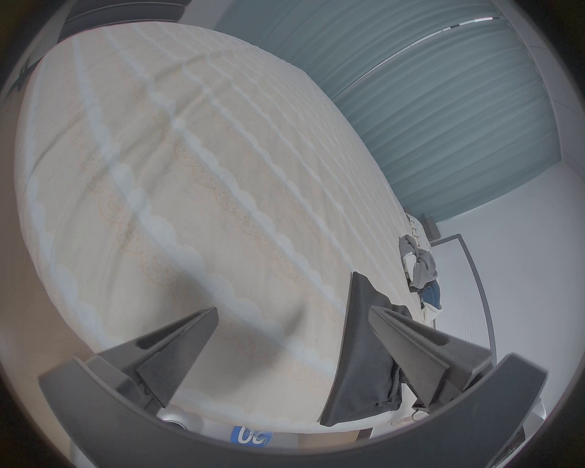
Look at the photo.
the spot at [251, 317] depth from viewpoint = 0.112 metres.
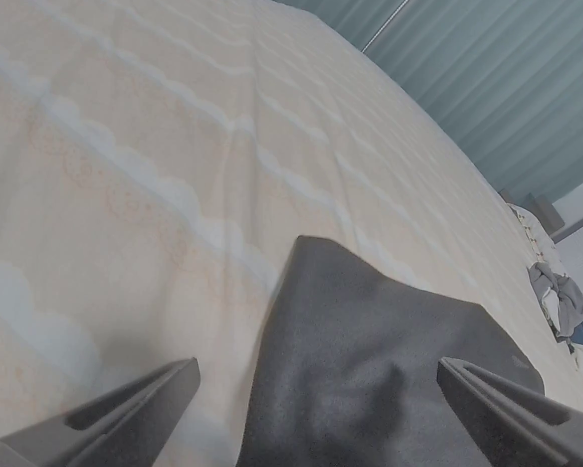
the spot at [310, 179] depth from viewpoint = 0.186 metres.
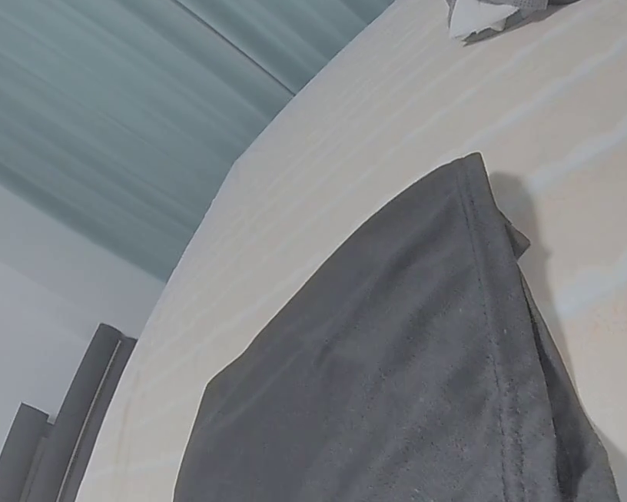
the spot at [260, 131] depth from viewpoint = 1.810 metres.
